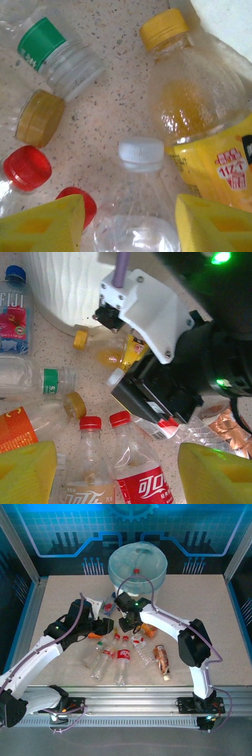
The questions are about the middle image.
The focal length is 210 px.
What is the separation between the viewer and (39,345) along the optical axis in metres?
0.33

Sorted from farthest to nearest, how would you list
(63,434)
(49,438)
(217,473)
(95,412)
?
(95,412)
(63,434)
(49,438)
(217,473)

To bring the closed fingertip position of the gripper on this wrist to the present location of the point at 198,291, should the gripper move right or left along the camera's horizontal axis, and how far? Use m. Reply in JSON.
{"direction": "right", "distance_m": 0.035}

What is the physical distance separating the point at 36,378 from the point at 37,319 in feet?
0.45

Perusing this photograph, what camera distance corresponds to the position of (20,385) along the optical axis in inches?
9.92

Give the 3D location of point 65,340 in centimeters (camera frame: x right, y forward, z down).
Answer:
(-10.4, 34.9, -6.5)

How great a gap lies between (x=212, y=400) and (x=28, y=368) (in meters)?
0.33

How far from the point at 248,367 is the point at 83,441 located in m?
0.22

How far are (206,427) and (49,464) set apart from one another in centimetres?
30.3

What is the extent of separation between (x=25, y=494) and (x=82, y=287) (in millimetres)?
244

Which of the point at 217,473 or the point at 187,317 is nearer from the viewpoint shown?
the point at 217,473

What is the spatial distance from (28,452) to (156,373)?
0.11m

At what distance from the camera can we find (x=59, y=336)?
34.7 centimetres

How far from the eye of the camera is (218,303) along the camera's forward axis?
0.09m

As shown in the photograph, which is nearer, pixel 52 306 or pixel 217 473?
pixel 217 473

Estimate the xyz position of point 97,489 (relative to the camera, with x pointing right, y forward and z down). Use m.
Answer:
(-0.033, 0.230, 0.126)

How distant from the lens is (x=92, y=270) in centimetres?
22.6

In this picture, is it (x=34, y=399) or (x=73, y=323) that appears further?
(x=73, y=323)

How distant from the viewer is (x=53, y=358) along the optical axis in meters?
0.33

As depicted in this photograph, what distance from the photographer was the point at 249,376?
12.4 cm

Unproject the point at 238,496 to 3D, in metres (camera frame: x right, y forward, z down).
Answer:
(0.029, 0.054, 0.030)

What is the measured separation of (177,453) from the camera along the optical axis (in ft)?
1.11

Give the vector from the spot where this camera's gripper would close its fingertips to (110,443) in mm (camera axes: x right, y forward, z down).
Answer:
(-20, 218, 66)

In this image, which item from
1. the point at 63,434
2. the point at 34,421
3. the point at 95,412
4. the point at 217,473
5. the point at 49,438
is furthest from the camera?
the point at 95,412

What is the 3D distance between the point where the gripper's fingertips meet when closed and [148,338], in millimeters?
90

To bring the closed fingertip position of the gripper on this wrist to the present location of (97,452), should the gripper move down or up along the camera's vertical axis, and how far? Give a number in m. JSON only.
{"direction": "down", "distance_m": 0.064}

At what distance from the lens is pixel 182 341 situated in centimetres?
15.9
